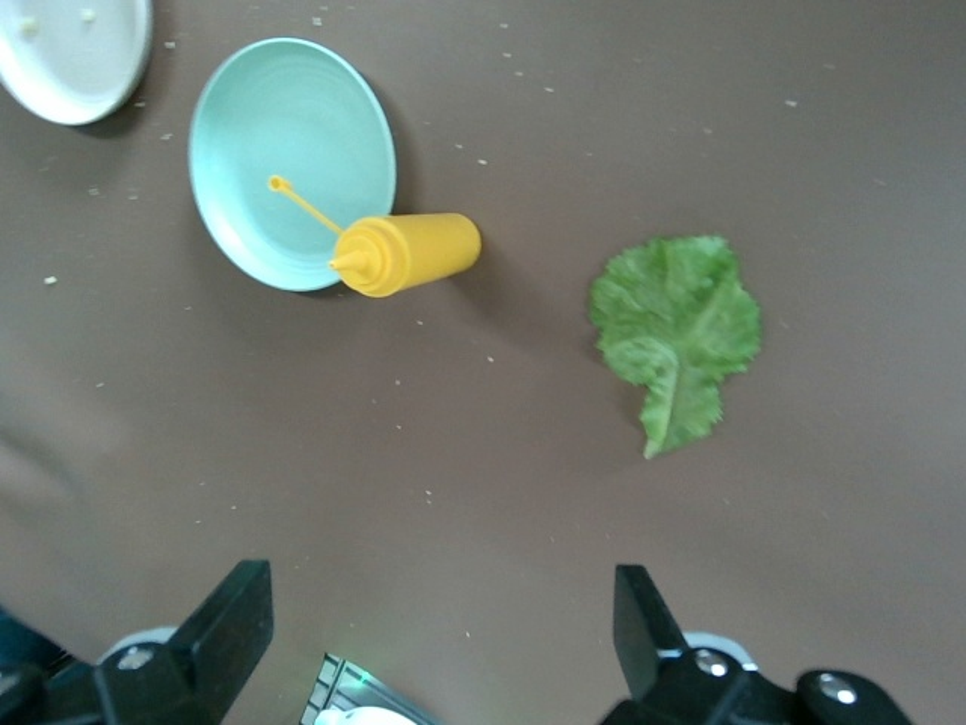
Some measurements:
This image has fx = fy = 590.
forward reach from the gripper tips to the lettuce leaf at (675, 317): 10.7 in
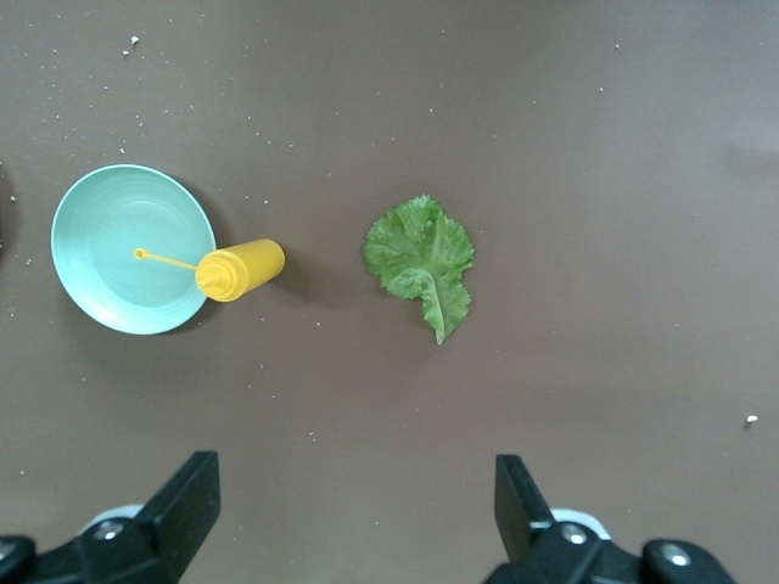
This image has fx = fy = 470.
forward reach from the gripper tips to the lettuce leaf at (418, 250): 15.3 in
